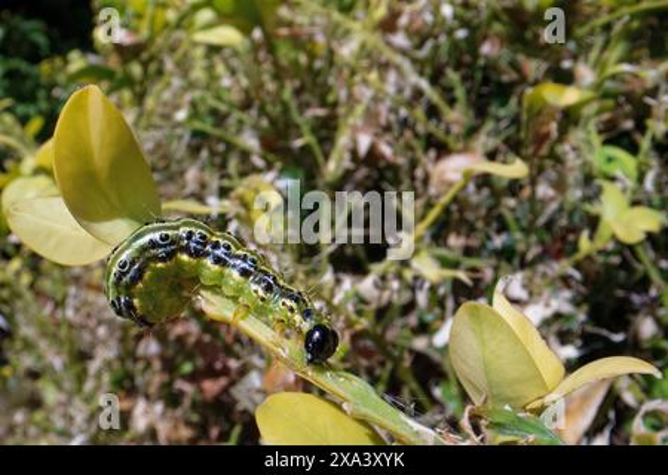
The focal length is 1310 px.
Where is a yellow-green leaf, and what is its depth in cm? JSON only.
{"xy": [101, 168], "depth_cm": 13.8}
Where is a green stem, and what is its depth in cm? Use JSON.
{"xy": [324, 376], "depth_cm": 13.4}
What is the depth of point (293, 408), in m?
0.134
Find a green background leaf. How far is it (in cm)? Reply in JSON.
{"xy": [309, 422], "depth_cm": 13.4}
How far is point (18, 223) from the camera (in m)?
0.145
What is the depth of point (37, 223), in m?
0.146
